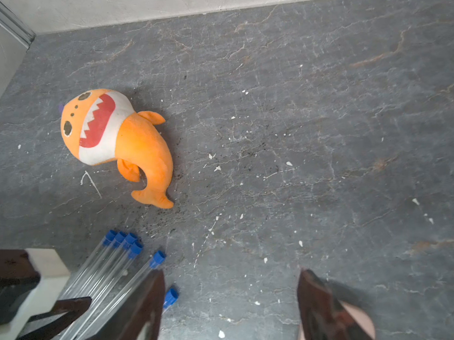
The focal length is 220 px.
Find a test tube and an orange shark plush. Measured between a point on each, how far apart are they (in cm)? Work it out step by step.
Test tube: at (153, 263), depth: about 30.2 cm
Orange shark plush: at (106, 133), depth: about 32.2 cm
Difference across the image: about 18.8 cm
Depth difference = 32.2 - 30.2 = 2.0 cm
Straight-line distance = sqrt(difference across the image^2 + depth difference^2) = sqrt(18.8^2 + 2.0^2) = 18.9 cm
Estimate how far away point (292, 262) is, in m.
0.276
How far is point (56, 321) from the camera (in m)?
0.205
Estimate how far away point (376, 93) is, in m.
0.335
